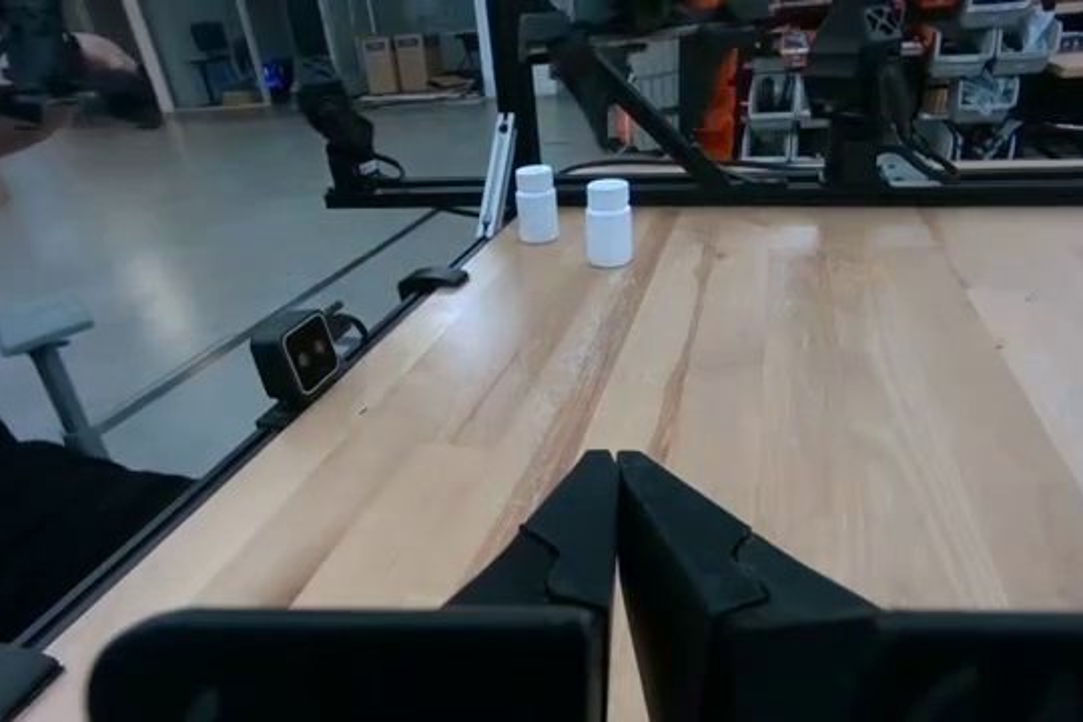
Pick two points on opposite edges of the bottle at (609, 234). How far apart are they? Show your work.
Real span ~ 7.7 cm
Edges: (609, 179), (609, 267)
Span in the image = 267 - 179 = 88 px
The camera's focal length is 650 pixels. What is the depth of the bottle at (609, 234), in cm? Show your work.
Distance from the camera = focal length * real span / span in the image = 650 * 7.7 / 88 = 56.9 cm
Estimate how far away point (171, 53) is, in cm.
498.3
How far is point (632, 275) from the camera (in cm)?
56.6
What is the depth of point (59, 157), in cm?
548.8
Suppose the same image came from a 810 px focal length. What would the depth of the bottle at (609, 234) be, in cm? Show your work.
Distance from the camera = focal length * real span / span in the image = 810 * 7.7 / 88 = 70.9 cm
